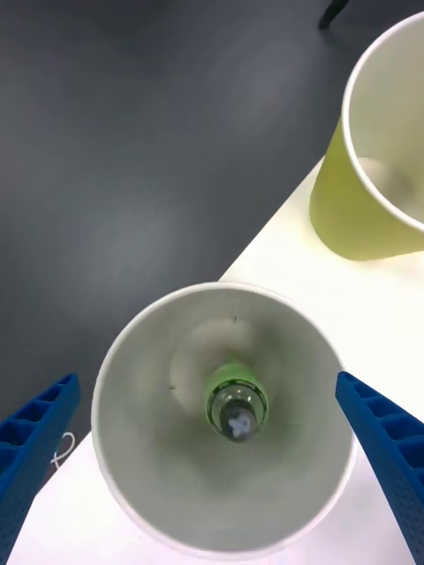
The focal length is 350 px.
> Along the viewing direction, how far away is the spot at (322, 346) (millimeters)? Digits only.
281
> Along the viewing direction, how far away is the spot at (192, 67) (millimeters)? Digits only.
1343
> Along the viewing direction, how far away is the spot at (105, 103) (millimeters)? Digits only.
1334
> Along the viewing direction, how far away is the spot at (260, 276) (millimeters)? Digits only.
508
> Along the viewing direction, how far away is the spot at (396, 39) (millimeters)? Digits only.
295
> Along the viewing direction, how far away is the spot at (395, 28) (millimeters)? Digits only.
288
